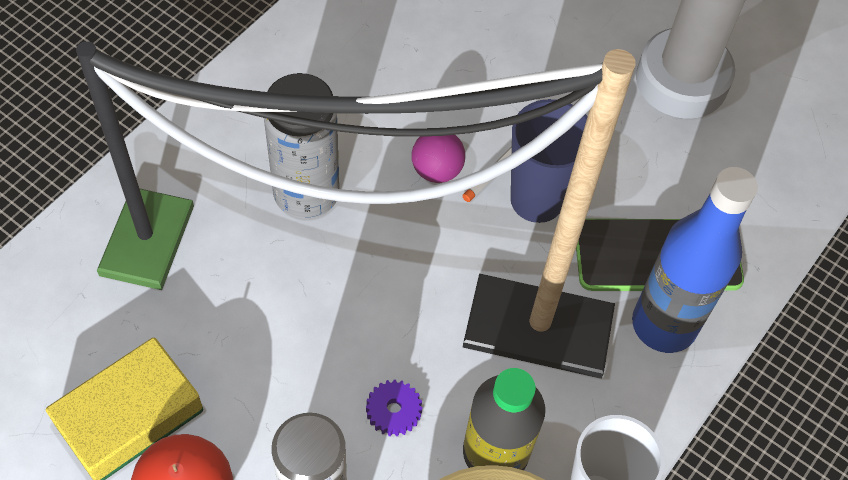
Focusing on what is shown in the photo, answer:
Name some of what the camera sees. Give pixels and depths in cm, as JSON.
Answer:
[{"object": "cup", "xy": [539, 179], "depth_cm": 101.9}, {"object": "bottle", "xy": [694, 266], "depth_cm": 91.2}]

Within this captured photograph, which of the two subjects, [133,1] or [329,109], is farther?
[133,1]

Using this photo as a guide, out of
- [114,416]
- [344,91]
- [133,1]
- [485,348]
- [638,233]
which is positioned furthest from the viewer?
[133,1]

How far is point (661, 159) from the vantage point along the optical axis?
113.8 centimetres

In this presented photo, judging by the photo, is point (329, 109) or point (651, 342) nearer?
point (329, 109)

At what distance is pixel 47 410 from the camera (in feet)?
3.11

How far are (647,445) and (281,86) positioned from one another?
0.41 m

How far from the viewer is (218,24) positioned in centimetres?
224.2

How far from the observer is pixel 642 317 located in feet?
3.34

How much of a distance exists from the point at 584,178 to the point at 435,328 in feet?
0.91

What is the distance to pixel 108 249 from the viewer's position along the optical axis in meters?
1.04

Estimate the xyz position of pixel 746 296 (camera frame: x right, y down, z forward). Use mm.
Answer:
(293, 51, 1069)

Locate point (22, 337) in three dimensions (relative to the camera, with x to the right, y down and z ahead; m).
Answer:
(-0.347, 0.084, 1.016)

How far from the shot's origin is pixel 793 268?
3.561 ft

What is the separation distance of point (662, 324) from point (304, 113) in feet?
1.15

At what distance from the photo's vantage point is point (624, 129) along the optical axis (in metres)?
1.15

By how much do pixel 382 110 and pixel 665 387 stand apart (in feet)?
1.28

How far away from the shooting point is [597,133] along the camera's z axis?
2.505ft
